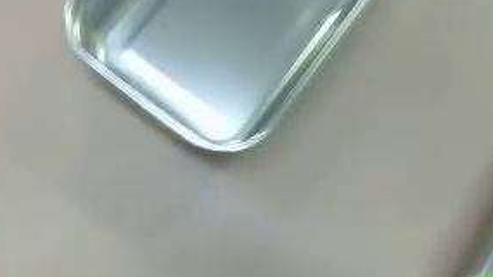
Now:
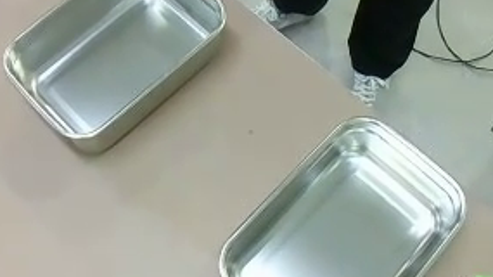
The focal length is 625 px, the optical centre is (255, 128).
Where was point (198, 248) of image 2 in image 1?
[401, 270]
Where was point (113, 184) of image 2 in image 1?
[264, 196]
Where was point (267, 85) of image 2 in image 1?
[443, 19]
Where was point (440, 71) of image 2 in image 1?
out of view
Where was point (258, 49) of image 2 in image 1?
out of view
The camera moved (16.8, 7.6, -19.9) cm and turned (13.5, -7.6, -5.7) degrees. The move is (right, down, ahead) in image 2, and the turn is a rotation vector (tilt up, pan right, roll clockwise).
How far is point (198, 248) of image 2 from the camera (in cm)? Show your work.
In image 1: (401, 270)
Lens distortion: too large to triangulate
Depth ≈ 51.7 cm
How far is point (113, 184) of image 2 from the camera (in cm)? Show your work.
In image 1: (264, 196)
Lens distortion: small
Without the rotation = (264, 196) rotated by (-13.5, 7.6, 5.7) degrees = (336, 358)
Disparity in x = 336 − 113 = 223 px
Pixels from centre = 336 − 255 = 81 px
Depth = (focal length × move right − pixels from centre × move ahead) / disparity = (625 × 16.8 − 81 × (-19.9)) / 223 = (10500 − (-1611.9)) / 223 = 12111.9 / 223 = 54.3 cm
